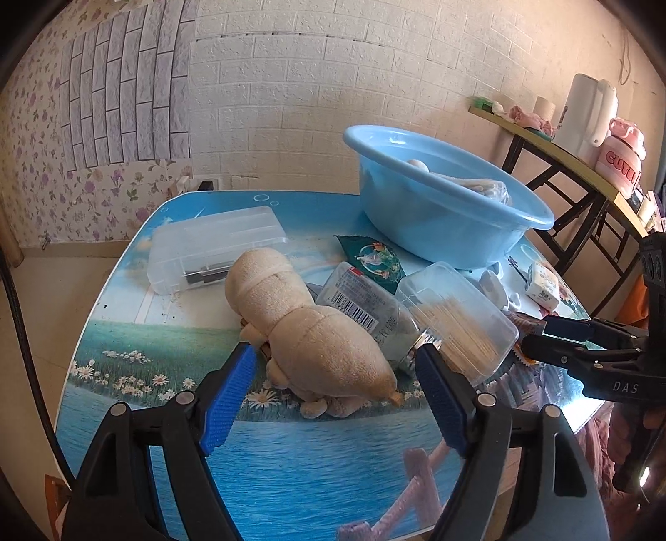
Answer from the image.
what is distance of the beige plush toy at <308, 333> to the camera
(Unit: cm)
about 11.0 cm
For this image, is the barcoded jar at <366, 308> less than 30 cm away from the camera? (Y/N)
Y
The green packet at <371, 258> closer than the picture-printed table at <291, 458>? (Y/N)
N
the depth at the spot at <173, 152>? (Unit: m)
about 0.637 m
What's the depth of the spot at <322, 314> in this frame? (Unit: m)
about 0.120 m
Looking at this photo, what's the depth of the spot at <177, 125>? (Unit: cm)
about 57.7 cm
